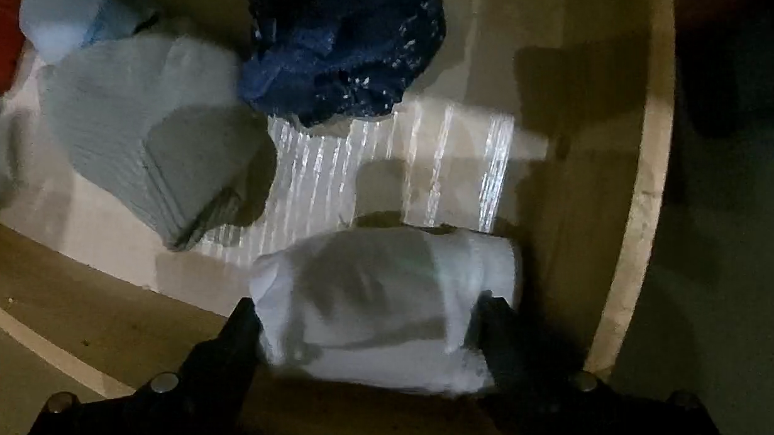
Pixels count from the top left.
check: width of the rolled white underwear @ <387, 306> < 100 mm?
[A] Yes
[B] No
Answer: A
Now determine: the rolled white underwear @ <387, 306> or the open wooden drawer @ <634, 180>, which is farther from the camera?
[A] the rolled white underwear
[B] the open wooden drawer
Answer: A
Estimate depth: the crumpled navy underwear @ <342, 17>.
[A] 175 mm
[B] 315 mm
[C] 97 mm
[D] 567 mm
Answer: C
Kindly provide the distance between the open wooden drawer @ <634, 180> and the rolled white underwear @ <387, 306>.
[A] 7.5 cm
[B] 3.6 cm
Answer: A
